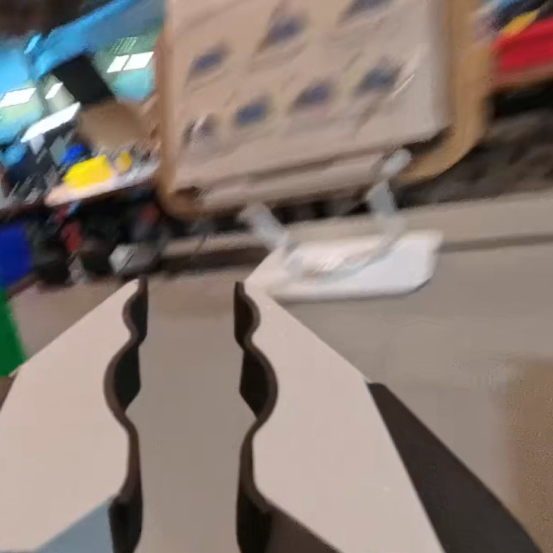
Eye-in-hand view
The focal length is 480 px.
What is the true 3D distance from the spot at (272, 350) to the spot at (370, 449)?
3.1 cm.
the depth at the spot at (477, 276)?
53.3 cm.
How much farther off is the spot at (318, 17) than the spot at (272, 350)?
40.3 cm.
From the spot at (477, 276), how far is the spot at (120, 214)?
256.1 cm.
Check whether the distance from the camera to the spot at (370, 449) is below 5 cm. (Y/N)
N.
